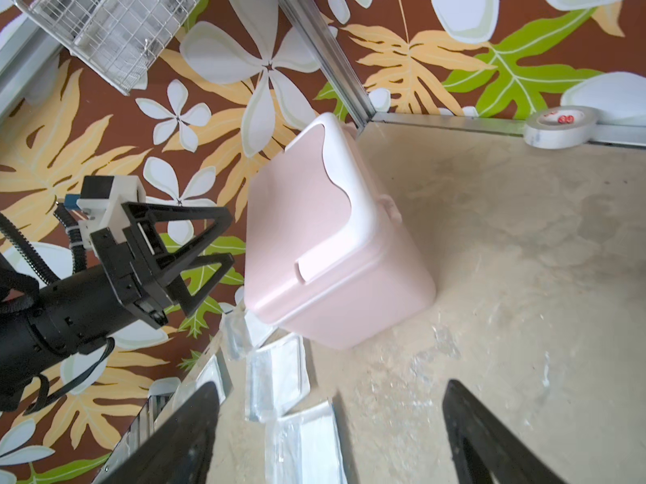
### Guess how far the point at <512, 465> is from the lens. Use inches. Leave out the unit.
2.4

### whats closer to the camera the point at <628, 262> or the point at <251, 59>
point at <628, 262>

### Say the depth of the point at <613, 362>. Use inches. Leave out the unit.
7.9

